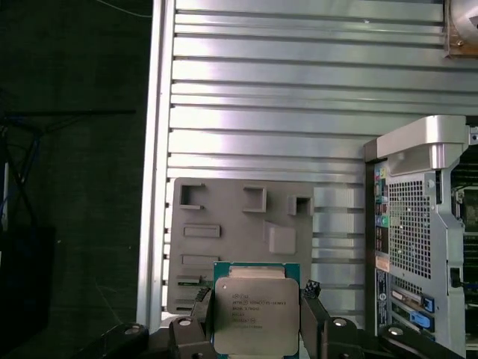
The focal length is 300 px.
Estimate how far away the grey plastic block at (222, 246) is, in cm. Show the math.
Real size ≈ 21.6 cm
Edge pixels: (170, 245), (311, 249)
Apparent size = √((311 - 170)² + (249 - 245)²) = 141 px
Distance from the camera = focal length · real size / apparent size = 300 · 21.6 / 141 = 46.0 cm
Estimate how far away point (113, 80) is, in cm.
131.6
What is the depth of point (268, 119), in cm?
47.5
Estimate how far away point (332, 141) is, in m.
0.475
